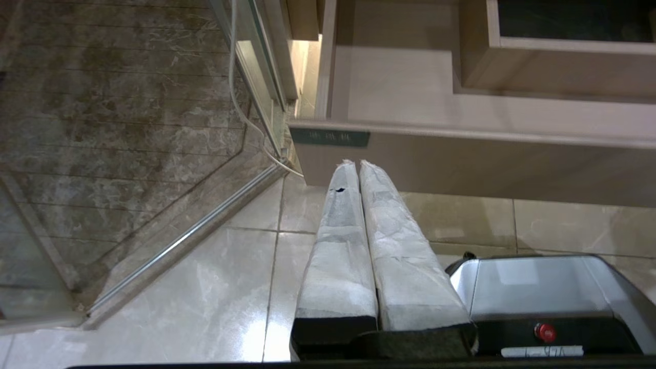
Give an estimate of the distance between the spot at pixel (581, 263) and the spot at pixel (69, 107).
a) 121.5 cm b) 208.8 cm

a)

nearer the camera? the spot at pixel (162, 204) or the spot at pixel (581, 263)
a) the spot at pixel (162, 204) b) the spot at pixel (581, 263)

b)

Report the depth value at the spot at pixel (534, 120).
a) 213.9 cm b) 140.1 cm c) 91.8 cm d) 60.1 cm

d)

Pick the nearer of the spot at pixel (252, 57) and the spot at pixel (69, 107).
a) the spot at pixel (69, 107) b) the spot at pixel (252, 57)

b)

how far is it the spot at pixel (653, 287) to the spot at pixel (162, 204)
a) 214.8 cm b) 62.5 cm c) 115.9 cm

c)

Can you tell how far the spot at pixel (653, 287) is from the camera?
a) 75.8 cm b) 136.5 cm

a)

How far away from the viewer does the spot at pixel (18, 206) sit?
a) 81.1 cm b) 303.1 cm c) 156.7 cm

a)

